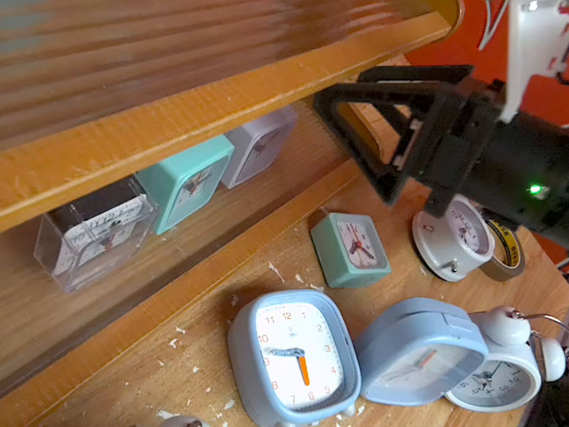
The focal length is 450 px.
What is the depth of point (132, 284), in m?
0.314
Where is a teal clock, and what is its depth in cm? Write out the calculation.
Position in the image: (346, 237)
Endpoints: (338, 213), (362, 286)
Size in the image = sqrt((362 - 338)**2 + (286 - 213)**2) = 77 px
True size ~ 6.8 cm
Distance = focal length * true size / size in the image = 450 * 6.8 / 77 = 39.7 cm
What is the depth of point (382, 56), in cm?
30.1
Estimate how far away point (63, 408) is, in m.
0.263
